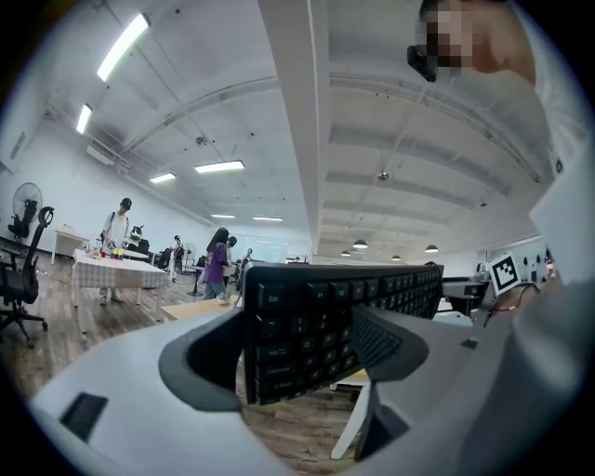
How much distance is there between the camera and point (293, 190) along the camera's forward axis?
4558mm

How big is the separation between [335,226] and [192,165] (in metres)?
5.975

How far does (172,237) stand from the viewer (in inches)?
176.27

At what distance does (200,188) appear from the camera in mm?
4615

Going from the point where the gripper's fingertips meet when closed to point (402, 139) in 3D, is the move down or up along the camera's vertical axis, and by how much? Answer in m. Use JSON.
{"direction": "up", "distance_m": 1.877}

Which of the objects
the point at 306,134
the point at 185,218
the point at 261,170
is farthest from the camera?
the point at 185,218

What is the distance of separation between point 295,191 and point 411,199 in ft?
12.499

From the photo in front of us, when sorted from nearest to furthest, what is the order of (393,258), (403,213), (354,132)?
(354,132) < (403,213) < (393,258)

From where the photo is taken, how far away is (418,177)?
8.883 feet

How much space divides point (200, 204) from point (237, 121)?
4611 mm

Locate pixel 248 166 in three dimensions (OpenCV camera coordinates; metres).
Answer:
(-1.350, -1.999, 3.535)

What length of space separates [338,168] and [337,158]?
0.379 m

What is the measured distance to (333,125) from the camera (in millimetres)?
2044

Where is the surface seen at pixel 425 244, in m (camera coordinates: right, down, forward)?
(5.710, 0.302, 4.912)

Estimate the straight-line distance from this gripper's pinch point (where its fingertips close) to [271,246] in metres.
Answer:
6.120

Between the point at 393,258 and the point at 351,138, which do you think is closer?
the point at 351,138

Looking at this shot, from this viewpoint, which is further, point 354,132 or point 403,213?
point 403,213

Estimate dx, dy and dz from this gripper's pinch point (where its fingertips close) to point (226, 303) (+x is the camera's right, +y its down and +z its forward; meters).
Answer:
(-0.568, 0.467, 0.869)

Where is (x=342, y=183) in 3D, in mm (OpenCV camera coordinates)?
(1242, -1492, 3556)

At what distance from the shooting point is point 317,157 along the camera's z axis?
1.185 metres

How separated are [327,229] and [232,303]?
5.968 metres

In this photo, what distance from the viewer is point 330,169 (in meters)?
3.358

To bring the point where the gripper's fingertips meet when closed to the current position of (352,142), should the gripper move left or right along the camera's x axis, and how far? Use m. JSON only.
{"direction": "right", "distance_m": 1.022}

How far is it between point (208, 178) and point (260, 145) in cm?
255.3

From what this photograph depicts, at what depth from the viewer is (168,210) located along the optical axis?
4206 millimetres

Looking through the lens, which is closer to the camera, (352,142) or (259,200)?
(352,142)

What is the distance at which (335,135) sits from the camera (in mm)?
2219
